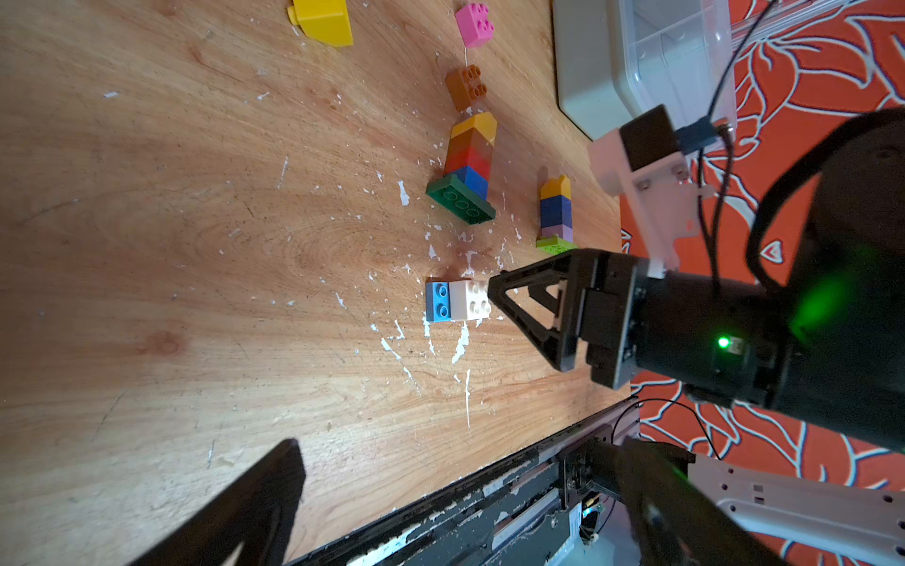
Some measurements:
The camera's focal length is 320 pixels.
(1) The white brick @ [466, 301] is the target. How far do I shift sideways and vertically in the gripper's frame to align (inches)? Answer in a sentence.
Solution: Aligning the claw with the white brick @ [466, 301] in gripper coordinates takes 0.4 in right and 2.7 in down.
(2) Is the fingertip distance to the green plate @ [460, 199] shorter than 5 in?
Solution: no
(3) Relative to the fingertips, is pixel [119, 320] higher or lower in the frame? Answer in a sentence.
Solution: Pixel [119, 320] is higher in the frame.
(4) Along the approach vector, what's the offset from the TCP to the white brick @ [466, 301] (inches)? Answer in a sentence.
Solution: The white brick @ [466, 301] lies ahead of the gripper tips, along the gripper axis, by 7.6 in.
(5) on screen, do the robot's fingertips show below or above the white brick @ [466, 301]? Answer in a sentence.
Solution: The robot's fingertips appear below the white brick @ [466, 301] in the photo.
